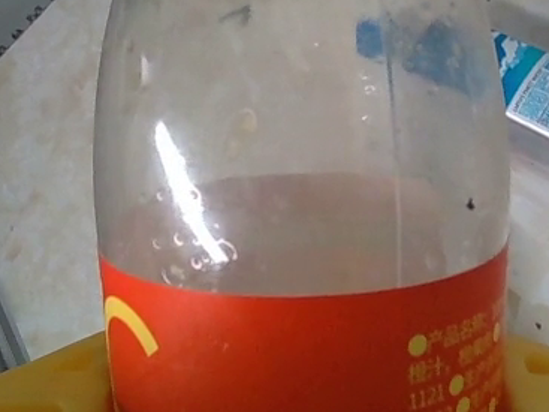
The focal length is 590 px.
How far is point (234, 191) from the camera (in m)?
0.061
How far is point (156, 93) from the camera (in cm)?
6.5
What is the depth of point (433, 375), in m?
0.061
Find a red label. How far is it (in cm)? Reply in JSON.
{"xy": [353, 394], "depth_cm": 5.8}
